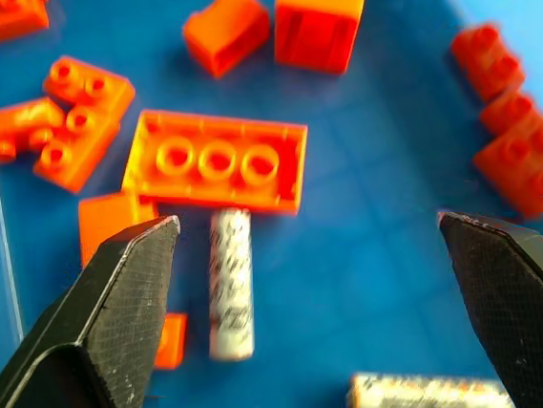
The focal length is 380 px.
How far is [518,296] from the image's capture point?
6.8cm

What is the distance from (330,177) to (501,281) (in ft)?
0.26

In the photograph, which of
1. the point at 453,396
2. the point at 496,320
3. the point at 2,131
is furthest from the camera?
the point at 2,131

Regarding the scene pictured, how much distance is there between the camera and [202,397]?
0.12m

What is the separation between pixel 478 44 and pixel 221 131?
10.8 cm

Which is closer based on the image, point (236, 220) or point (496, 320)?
point (496, 320)

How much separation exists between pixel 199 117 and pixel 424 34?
103mm

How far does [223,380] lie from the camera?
0.406ft

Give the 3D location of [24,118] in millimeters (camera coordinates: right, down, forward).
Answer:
(-89, -31, 136)

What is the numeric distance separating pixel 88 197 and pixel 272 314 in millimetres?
80

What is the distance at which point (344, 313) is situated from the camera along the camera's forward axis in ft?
0.42

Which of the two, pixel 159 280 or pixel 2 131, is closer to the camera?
pixel 159 280

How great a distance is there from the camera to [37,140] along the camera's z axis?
0.448 feet

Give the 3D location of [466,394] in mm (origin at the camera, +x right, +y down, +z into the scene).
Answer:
(58, 56, 111)

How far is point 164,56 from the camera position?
0.16 m

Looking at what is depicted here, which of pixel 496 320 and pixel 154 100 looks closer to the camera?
pixel 496 320

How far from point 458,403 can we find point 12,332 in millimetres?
141

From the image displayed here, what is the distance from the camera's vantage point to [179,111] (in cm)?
15.3

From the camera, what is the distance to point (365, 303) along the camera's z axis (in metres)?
0.13

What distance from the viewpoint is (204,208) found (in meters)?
0.14

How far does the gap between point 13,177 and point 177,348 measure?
0.302 feet

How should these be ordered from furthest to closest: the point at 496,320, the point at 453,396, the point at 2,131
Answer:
the point at 2,131 → the point at 453,396 → the point at 496,320

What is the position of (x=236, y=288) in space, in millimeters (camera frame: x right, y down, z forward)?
(-11, 26, 118)
